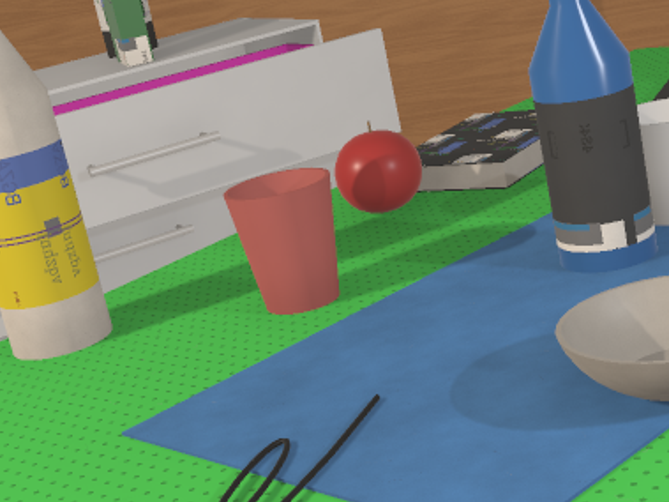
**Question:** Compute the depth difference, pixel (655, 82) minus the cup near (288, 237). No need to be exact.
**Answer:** 54 centimetres

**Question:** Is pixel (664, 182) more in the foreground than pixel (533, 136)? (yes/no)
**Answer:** yes

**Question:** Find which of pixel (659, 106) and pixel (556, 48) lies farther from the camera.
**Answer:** pixel (659, 106)

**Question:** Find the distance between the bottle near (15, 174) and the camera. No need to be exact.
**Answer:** 97 centimetres

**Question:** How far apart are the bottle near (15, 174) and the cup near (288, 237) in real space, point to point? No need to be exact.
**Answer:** 20 centimetres

